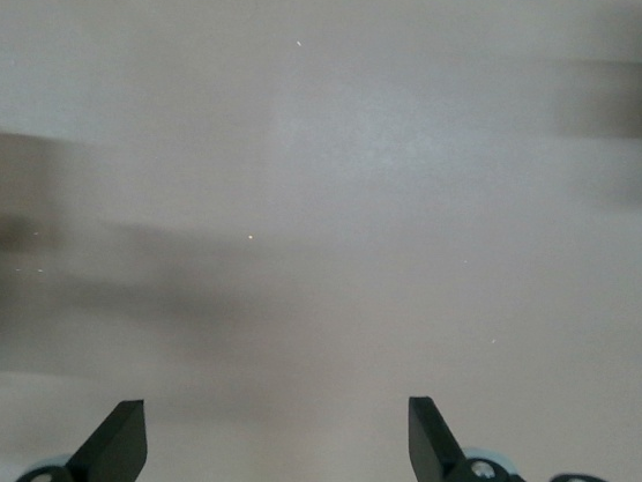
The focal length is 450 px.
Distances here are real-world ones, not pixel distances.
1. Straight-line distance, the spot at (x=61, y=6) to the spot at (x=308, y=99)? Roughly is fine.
~36 cm.
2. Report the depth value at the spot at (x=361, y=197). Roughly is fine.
~64 cm.
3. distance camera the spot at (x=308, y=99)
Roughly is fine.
~62 cm.
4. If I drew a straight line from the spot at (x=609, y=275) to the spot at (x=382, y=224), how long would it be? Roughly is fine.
~34 cm.
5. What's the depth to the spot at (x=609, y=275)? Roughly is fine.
~66 cm.
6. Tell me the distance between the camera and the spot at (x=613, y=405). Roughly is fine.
~69 cm.
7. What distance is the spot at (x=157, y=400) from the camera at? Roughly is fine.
~68 cm.
